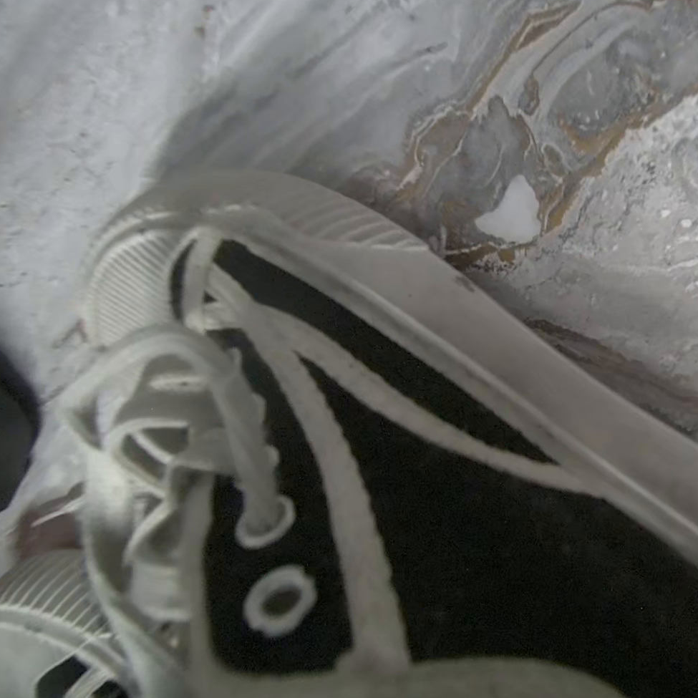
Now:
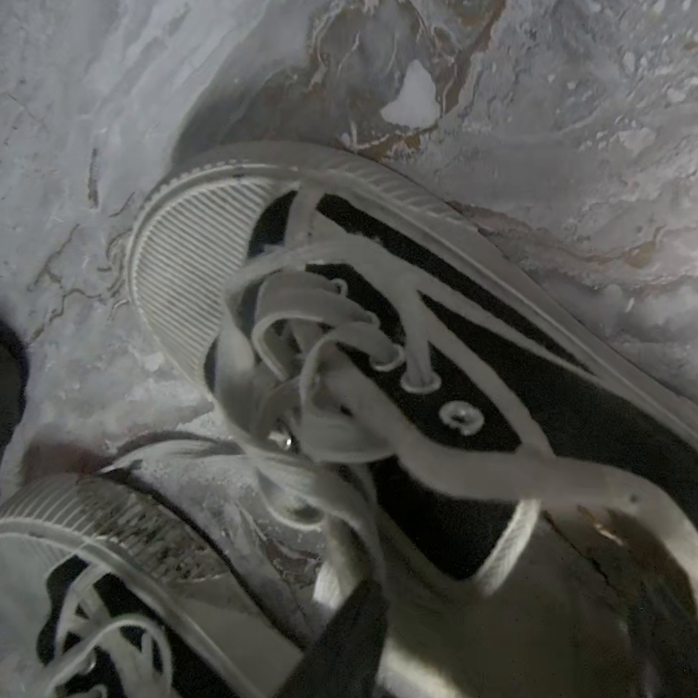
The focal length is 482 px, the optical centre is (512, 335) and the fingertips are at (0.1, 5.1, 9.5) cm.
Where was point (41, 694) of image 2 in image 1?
out of view
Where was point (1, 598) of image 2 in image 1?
out of view
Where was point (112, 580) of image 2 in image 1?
[113, 689]
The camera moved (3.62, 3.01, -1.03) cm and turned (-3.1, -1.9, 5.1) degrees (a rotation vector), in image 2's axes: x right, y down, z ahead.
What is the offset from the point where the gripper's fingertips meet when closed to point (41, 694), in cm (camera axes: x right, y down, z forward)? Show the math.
Same point in image 1: out of view, so can't triangulate
Depth by eye ≈ 18.0 cm
Right of the camera ≈ -17.6 cm
Down from the camera ≈ 12.6 cm
From the fingertips = (right, down, depth) - fingertips = (-17.6, 12.6, 18.0) - (0.1, 5.1, 9.5) = (-17.7, 7.5, 8.5) cm
If I closed now, would that point be between the fingertips? no
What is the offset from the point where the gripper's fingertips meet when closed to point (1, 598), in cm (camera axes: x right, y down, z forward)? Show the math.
Same point in image 1: out of view, so can't triangulate
Depth by eye ≈ 21.7 cm
Right of the camera ≈ -23.1 cm
Down from the camera ≈ 11.1 cm
From the fingertips = (right, down, depth) - fingertips = (-23.1, 11.1, 21.7) - (0.1, 5.1, 9.5) = (-23.2, 6.0, 12.2) cm
If I closed now, would that point be between the fingertips? no
